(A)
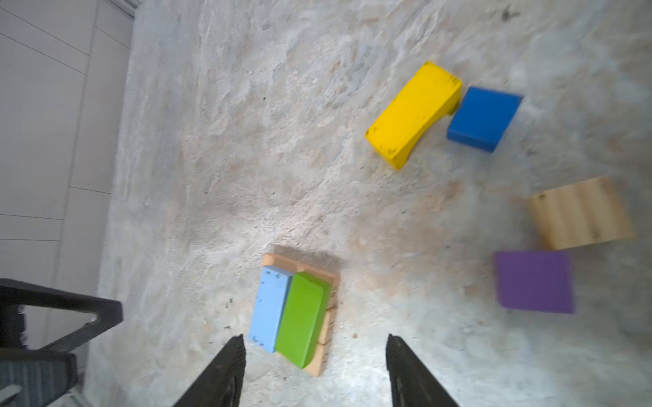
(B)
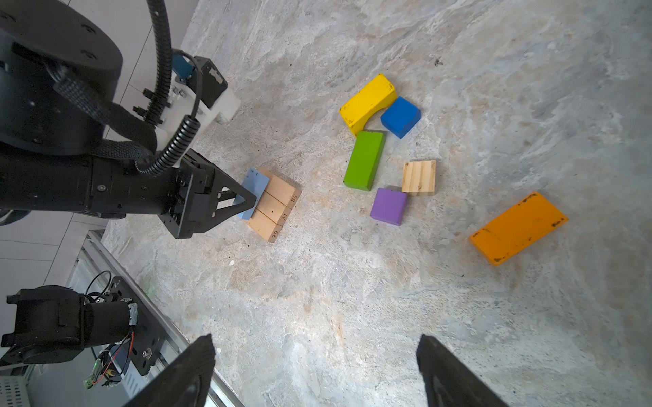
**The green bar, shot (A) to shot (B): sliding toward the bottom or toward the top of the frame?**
Toward the top.

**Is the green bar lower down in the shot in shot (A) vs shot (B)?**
Yes.

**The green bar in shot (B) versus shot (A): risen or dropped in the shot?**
Risen.

